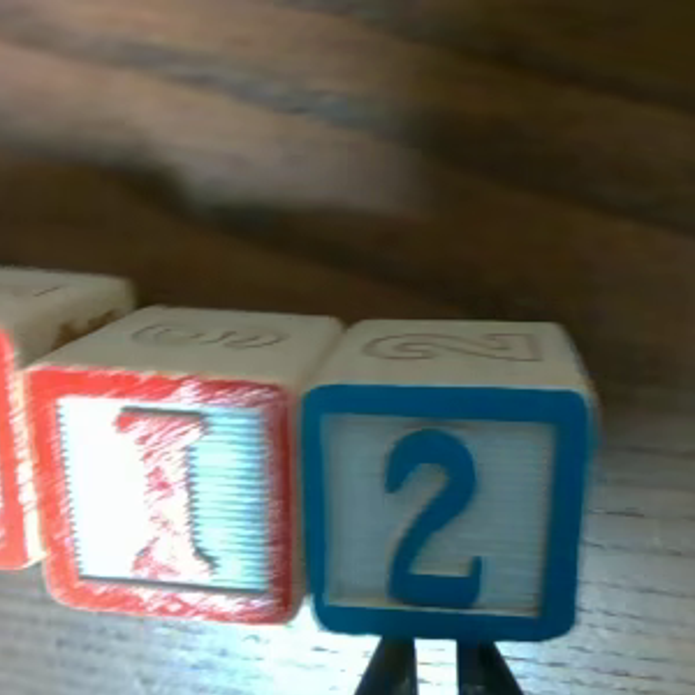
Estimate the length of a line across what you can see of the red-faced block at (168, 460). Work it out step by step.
Actual size ≈ 2.8 cm
Opposite edges: (36, 449), (290, 471)
Apparent size = √((290 - 36)² + (471 - 449)²) = 255 px
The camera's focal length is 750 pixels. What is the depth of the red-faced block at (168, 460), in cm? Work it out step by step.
Distance from the camera = focal length × actual size / apparent size = 750 × 2.8 / 255 = 8.2 cm
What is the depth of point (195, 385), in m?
0.077
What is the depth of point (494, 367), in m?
0.081
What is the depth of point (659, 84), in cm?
9.1
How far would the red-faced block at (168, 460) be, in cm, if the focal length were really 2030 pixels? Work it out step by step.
Distance from the camera = focal length × actual size / apparent size = 2030 × 2.8 / 255 = 22.3 cm
